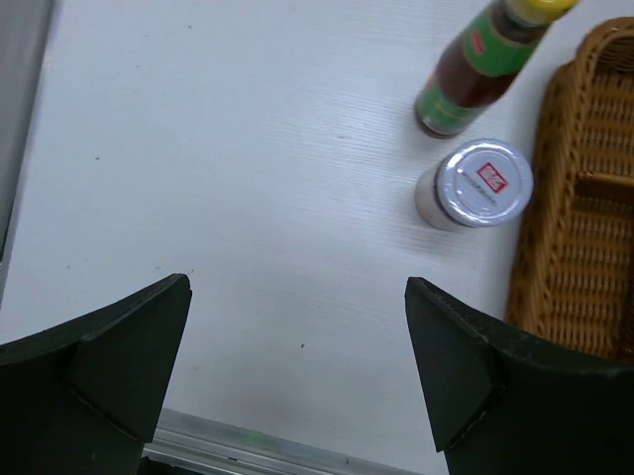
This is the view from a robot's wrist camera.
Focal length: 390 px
Input: Should the TCP slide left or right to align with the wicker tray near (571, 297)? Answer in a sentence.
Output: From the hand's current position, the wicker tray is to the right.
Input: How much left-right adjustment before the fingers are lined up with the white-lidded jar? Answer in a sentence.
Output: The left-right offset of the white-lidded jar with respect to the end effector is 122 mm to the right.
Input: find the forward offset of the wicker tray from the fingertips along the gripper's pointing direction
Answer in a sentence.
Output: The approach depth from the fingertips to the wicker tray is about 99 mm.
